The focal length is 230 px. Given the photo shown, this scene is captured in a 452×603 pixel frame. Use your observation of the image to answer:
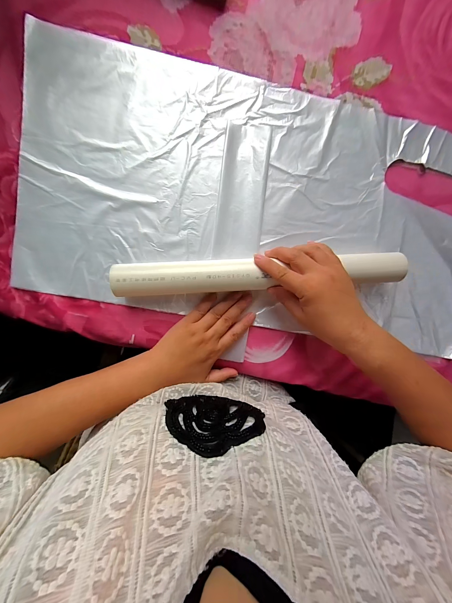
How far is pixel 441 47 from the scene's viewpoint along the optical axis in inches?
11.91

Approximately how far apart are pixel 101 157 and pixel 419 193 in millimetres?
419

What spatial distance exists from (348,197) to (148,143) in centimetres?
26.6

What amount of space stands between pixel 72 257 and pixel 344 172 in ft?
1.217

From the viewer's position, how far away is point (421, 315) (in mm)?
337

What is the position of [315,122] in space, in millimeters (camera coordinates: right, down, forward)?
(114, -227, 297)

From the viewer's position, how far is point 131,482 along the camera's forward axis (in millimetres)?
168

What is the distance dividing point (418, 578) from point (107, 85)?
524mm

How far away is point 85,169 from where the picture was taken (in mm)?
285

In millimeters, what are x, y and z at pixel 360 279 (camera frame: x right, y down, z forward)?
(184, -30, 321)

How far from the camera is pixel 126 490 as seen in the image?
16.3 centimetres

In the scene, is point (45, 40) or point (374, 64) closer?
point (45, 40)

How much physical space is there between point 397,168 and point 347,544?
402 millimetres

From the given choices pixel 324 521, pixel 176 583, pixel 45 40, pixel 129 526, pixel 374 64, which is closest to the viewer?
pixel 176 583

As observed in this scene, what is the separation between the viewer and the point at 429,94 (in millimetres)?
306

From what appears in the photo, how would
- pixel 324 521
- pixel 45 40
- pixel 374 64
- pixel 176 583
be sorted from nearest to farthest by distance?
pixel 176 583 → pixel 324 521 → pixel 45 40 → pixel 374 64

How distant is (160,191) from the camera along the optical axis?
0.294 m

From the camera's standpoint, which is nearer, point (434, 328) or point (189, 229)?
point (189, 229)

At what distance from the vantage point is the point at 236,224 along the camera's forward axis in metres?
0.304

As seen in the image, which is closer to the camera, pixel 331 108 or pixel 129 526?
pixel 129 526

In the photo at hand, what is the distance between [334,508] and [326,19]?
517mm

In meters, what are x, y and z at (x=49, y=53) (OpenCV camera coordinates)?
(-0.200, -0.281, 0.265)

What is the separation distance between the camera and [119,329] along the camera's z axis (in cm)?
31.7
